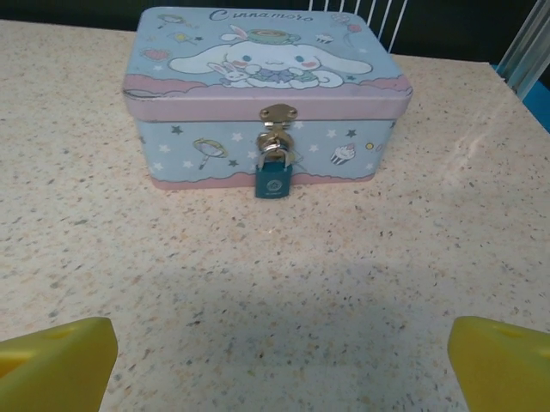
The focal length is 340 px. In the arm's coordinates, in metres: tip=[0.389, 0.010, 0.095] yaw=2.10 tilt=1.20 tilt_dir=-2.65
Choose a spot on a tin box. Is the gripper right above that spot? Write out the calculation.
Tin box: pixel (267, 95)
Spot straight below the gripper: (263, 406)
Gap right in the picture: about -0.006 m
Gap up in the picture: about 0.140 m
Picture right, in the arm's axes = (cos(yaw), sin(yaw)) = (cos(2.10), sin(2.10)) = (-0.505, 0.863)
Picture up, in the arm's axes = (-sin(yaw), cos(yaw)) = (-0.863, -0.505)
Move = gap right * picture right + gap up * picture up = -0.006 * (-0.505, 0.863) + 0.140 * (-0.863, -0.505) = (-0.118, -0.076) m
New position = tip + move = (0.389, 0.010) + (-0.118, -0.076) = (0.271, -0.066) m
Distance to move = sqrt((-0.118)^2 + (-0.076)^2) = 0.140 m
Lined up (within 0.02 m)? 0.140 >= 0.02, so no
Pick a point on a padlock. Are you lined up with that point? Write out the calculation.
Padlock: pixel (275, 182)
Spot straight below the gripper: (263, 406)
Gap right in the picture: about 0.004 m
Gap up in the picture: about 0.129 m
Picture right, in the arm's axes = (cos(yaw), sin(yaw)) = (cos(2.10), sin(2.10)) = (-0.505, 0.863)
Picture up, in the arm's axes = (-sin(yaw), cos(yaw)) = (-0.863, -0.505)
Move = gap right * picture right + gap up * picture up = 0.004 * (-0.505, 0.863) + 0.129 * (-0.863, -0.505) = (-0.113, -0.062) m
New position = tip + move = (0.389, 0.010) + (-0.113, -0.062) = (0.276, -0.052) m
Distance to move = sqrt((-0.113)^2 + (-0.062)^2) = 0.129 m
Lined up (within 0.02 m)? 0.129 >= 0.02, so no
